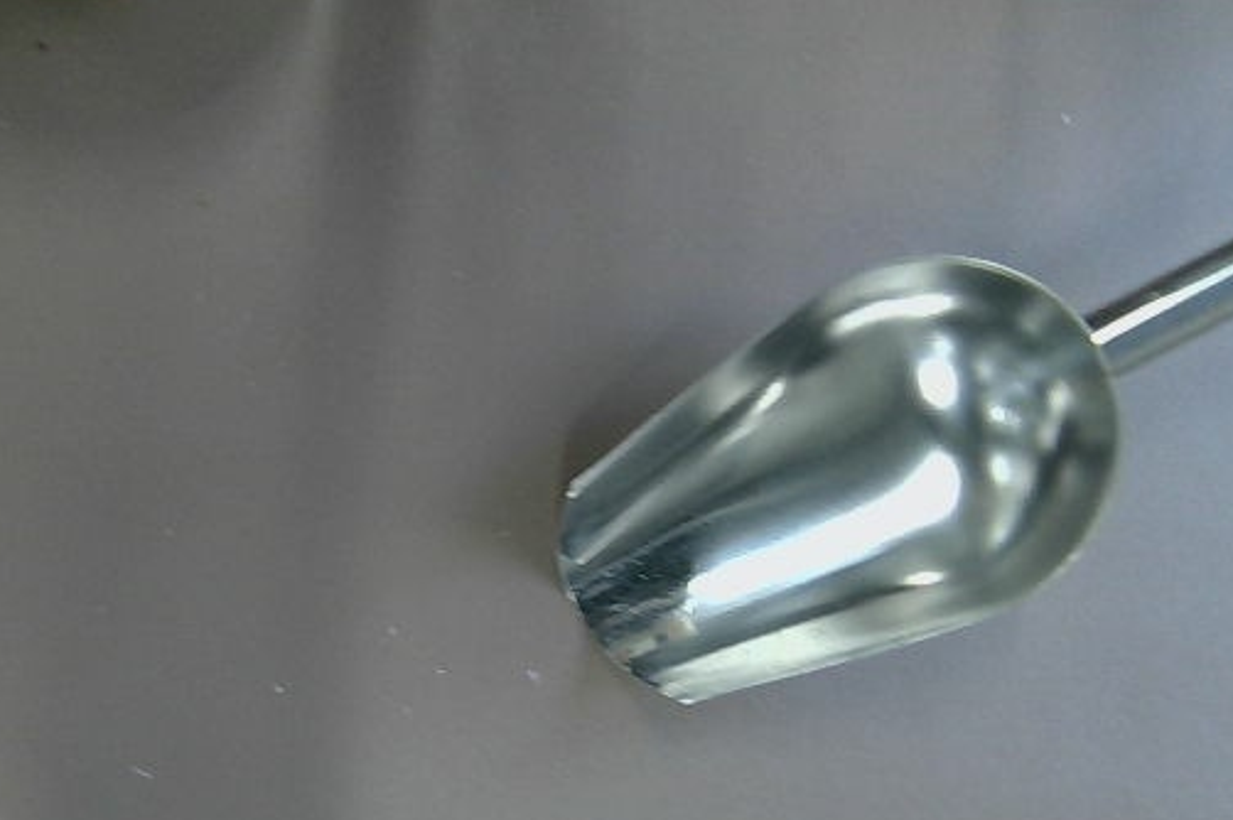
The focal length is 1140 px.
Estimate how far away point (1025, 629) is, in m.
0.335
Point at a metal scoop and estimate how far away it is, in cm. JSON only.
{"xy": [890, 465], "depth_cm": 30.7}
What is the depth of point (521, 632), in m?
0.334
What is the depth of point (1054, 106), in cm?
33.1
